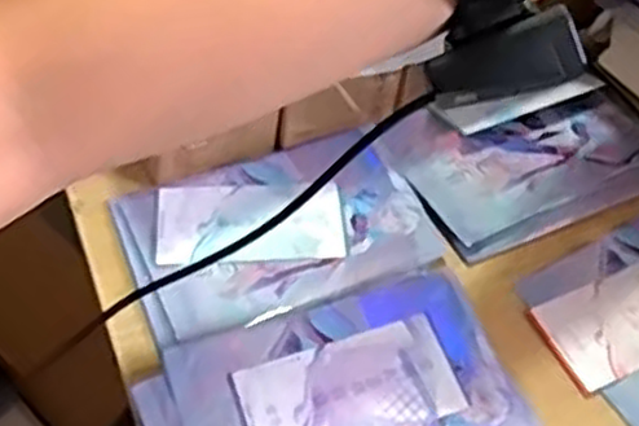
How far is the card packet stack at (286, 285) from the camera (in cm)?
56.1
